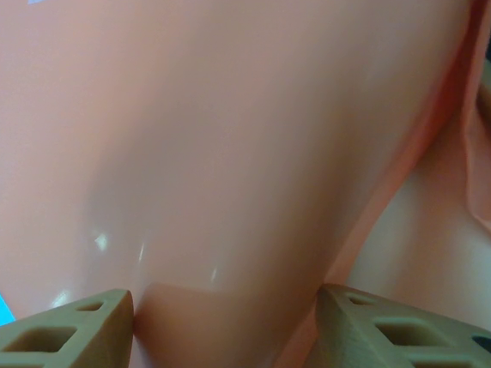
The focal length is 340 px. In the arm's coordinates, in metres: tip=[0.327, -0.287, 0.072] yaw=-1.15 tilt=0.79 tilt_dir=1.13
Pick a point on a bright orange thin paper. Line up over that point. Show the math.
Bright orange thin paper: pixel (207, 147)
Spot straight below the gripper: (223, 300)
Gap right in the picture ≈ 0.001 m
Gap up in the picture ≈ 0.042 m
Picture right, in the arm's axes = (cos(yaw), sin(yaw)) = (cos(-1.15), sin(-1.15)) = (0.408, -0.913)
Picture up, in the arm's axes = (-sin(yaw), cos(yaw)) = (0.913, 0.408)
Move = gap right · picture right + gap up · picture up = 0.001 · (0.408, -0.913) + 0.042 · (0.913, 0.408) = (0.039, 0.016) m
Goal = tip + move = (0.327, -0.287) + (0.039, 0.016) = (0.366, -0.271) m
Length of the move = √(0.039² + 0.016²) = 0.042 m
Already lined up (within 0.02 m)? 0.042 ≥ 0.02, so no
